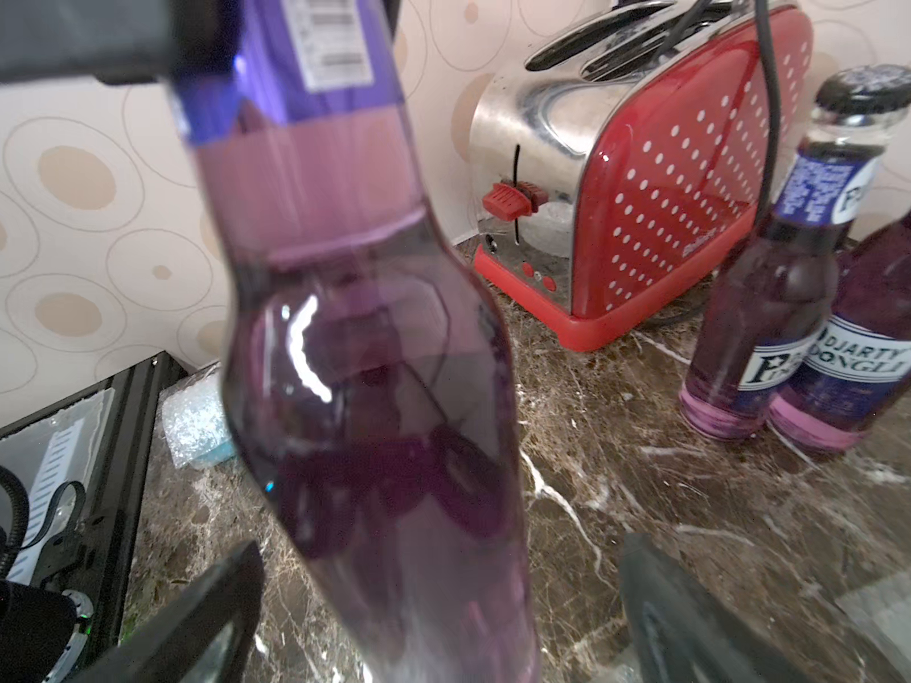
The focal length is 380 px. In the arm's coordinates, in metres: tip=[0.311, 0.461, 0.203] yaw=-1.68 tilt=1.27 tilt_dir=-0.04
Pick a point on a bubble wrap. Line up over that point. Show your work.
Bubble wrap: pixel (193, 416)
Where the gripper would land: (513, 675)
Error right in the image ≈ -0.251 m
Error up in the image ≈ 0.161 m
Image right, in the arm's axes = (cos(yaw), sin(yaw)) = (cos(-1.68), sin(-1.68)) = (-0.109, -0.994)
Image up, in the arm's axes = (-sin(yaw), cos(yaw)) = (0.994, -0.109)
Move = error right × image right + error up × image up = -0.251 × (-0.109, -0.994) + 0.161 × (0.994, -0.109) = (0.187, 0.232) m
New position = tip + move = (0.311, 0.461) + (0.187, 0.232) = (0.498, 0.693) m
Distance to move = √(0.187² + 0.232²) = 0.298 m
Lined up before moving (within 0.02 m)? 0.298 ≥ 0.02, so no
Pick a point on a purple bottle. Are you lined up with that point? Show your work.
Purple bottle: pixel (880, 302)
Where the gripper would land: (513, 675)
Error right in the image ≈ 0.203 m
Error up in the image ≈ 0.112 m
Image right, in the arm's axes = (cos(yaw), sin(yaw)) = (cos(-1.68), sin(-1.68)) = (-0.109, -0.994)
Image up, in the arm's axes = (-sin(yaw), cos(yaw)) = (0.994, -0.109)
Move = error right × image right + error up × image up = 0.203 × (-0.109, -0.994) + 0.112 × (0.994, -0.109) = (0.089, -0.214) m
New position = tip + move = (0.311, 0.461) + (0.089, -0.214) = (0.400, 0.247) m
Distance to move = √(0.089² + (-0.214)²) = 0.232 m
Lined up (within 0.02 m)? 0.232 ≥ 0.02, so no
